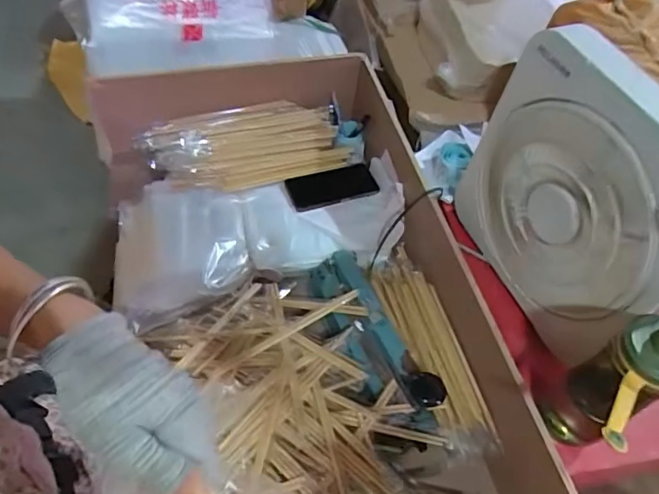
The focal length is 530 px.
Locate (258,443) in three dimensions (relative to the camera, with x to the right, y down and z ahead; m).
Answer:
(-0.093, 0.260, 0.696)

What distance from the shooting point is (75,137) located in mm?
1781

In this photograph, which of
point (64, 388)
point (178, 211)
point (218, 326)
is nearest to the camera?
point (64, 388)

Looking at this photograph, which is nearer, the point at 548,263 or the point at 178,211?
the point at 548,263

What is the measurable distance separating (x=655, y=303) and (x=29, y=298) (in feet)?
1.937

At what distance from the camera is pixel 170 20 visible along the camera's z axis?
123.9cm

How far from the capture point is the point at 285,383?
0.731 metres

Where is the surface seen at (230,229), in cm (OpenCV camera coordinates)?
(-16.8, -3.0, 89.2)

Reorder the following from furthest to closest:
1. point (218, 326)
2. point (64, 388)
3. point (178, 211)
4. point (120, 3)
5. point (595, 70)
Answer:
1. point (120, 3)
2. point (178, 211)
3. point (218, 326)
4. point (595, 70)
5. point (64, 388)

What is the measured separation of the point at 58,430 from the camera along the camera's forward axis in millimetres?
380

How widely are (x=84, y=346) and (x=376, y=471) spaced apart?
47.7cm

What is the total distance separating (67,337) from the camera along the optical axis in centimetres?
28.1

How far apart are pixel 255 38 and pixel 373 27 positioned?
1.887 feet

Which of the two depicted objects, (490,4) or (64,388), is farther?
(490,4)

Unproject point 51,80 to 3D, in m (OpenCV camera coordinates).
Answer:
(-0.949, -0.570, 1.799)

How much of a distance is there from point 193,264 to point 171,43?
62.2 centimetres

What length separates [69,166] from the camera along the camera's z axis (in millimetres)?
1799

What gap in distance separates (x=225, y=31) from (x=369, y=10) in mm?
621

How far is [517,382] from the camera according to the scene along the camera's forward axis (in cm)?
65.4

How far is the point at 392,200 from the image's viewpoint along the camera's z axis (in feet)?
3.081

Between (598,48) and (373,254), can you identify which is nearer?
(598,48)

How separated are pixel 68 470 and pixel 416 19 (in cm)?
164.8

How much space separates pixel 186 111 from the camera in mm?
1006
